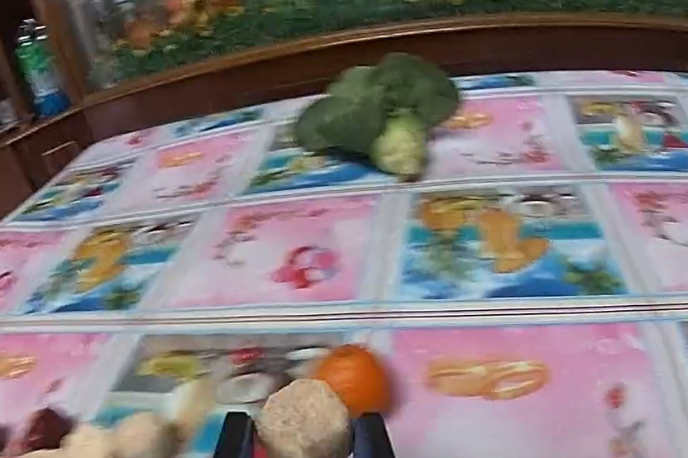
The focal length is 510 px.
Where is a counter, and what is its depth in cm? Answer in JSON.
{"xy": [513, 287], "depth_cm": 24.7}
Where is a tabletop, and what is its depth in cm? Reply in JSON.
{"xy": [513, 386], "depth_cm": 19.8}
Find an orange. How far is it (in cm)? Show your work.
Position in the image: (353, 378)
Endpoints: (328, 352), (391, 409)
Size in pixels = sqrt((391 - 328)^2 + (409 - 352)^2) = 85 px
Real size ≈ 3.3 cm
Distance from the camera = focal length * real size / size in pixels = 510 * 3.3 / 85 = 19.8 cm
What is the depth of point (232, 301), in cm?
29.4
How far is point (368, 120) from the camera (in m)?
0.361
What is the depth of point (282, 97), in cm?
120.9
